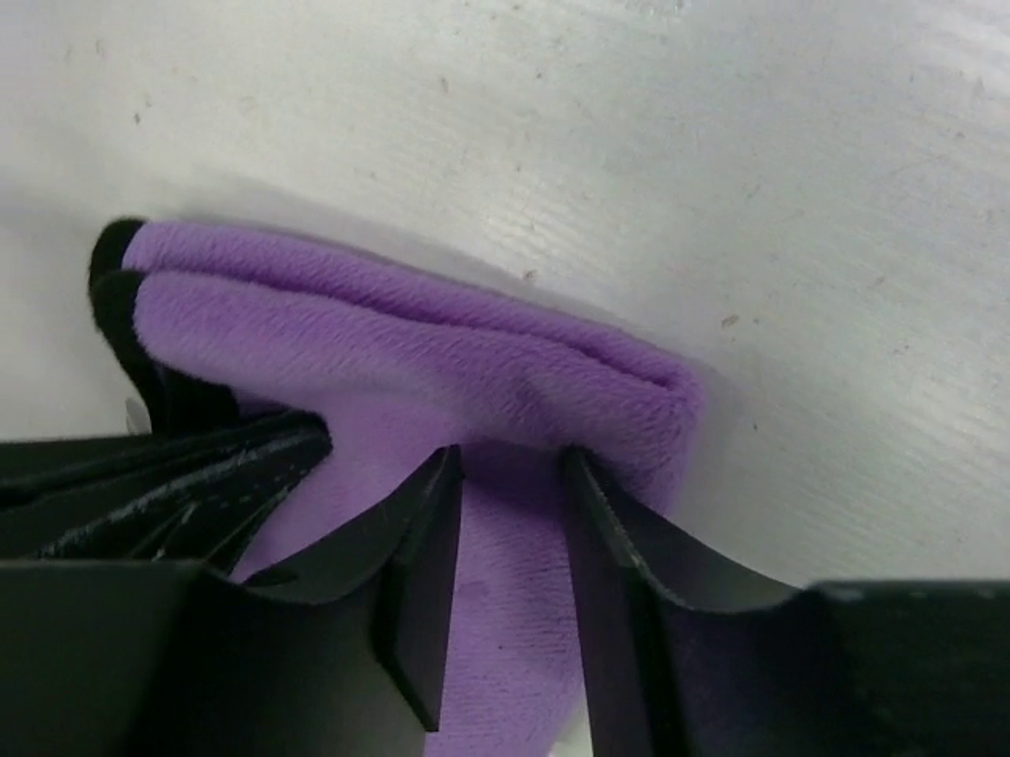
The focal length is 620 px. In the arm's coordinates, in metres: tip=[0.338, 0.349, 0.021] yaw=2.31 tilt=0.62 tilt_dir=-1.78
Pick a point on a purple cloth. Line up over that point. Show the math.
Purple cloth: pixel (415, 363)
Where the gripper would land: (511, 462)
Gap right in the picture ≈ -0.019 m
Gap up in the picture ≈ 0.025 m
Picture right, in the arm's axes = (cos(yaw), sin(yaw)) = (cos(2.31), sin(2.31)) = (-0.674, 0.739)
Picture up, in the arm's axes = (-sin(yaw), cos(yaw)) = (-0.739, -0.674)
Move = gap right · picture right + gap up · picture up = -0.019 · (-0.674, 0.739) + 0.025 · (-0.739, -0.674) = (-0.006, -0.031) m
Target = tip + move = (0.338, 0.349) + (-0.006, -0.031) = (0.332, 0.318) m
Length of the move = √((-0.006)² + (-0.031)²) = 0.032 m
Lined up to begin with (within 0.02 m)? 0.032 ≥ 0.02, so no
